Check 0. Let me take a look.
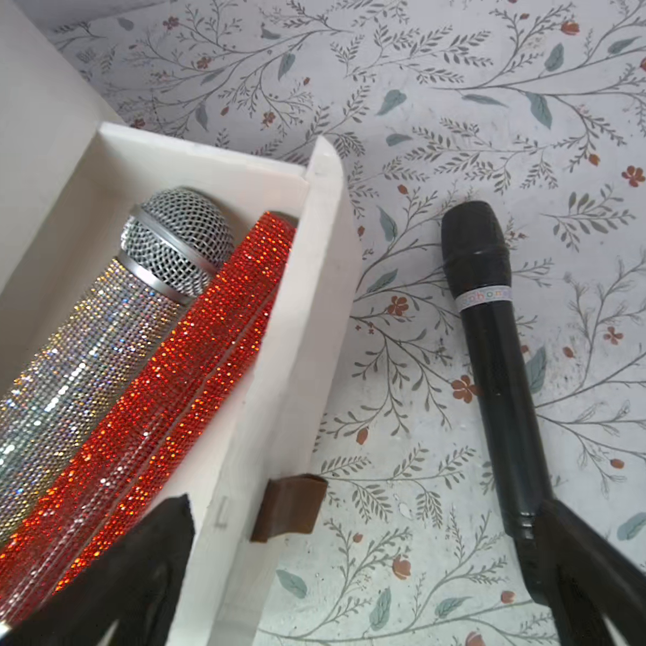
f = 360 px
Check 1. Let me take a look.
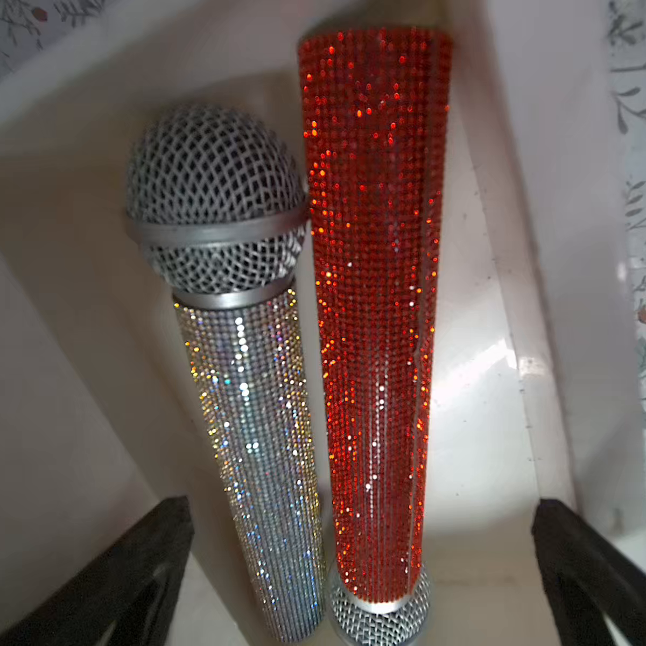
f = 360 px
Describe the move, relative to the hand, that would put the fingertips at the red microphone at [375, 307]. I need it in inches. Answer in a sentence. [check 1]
Reaching the red microphone at [375, 307] means the fingers travel 0.1 in to the right, 1.8 in up and 1.1 in forward.
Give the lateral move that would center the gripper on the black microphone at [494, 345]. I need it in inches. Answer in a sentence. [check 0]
The sideways correction needed to align the end effector with the black microphone at [494, 345] is 3.3 in to the right.
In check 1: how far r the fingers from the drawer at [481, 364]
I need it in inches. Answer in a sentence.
The gap between the jaw tips and the drawer at [481, 364] is about 3.4 in.
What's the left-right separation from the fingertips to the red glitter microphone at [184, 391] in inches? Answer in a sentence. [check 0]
Compared with the fingertips, the red glitter microphone at [184, 391] sits off to the side by 3.2 in to the left.
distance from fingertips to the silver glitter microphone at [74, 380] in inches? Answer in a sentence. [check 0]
The silver glitter microphone at [74, 380] lies roughly 5.7 in from the fingertips.
